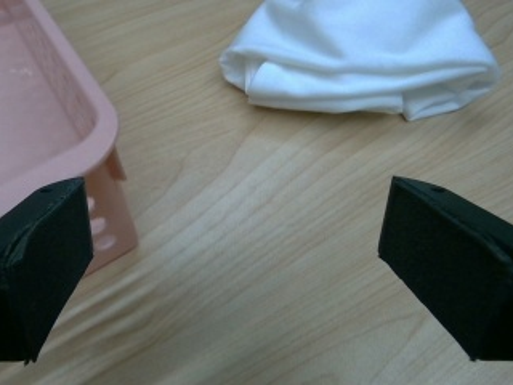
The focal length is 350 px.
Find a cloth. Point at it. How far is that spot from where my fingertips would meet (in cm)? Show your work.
Where the fingertips would meet: pixel (240, 212), depth ≈ 11.2 cm
Cloth: pixel (323, 55), depth ≈ 19.6 cm
Forward = object depth - fingertip depth = 19.6 - 11.2 = 8.4 cm
Right of the fingertips ≈ 5.5 cm
Down from the fingertips ≈ -8.4 cm
Straight-line distance = √(forward² + right² + down²) = √(8.4² + 5.5² + (-8.4)²) = 13.1 cm
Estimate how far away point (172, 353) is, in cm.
14.5
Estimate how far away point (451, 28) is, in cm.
19.2
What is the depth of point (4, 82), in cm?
24.5
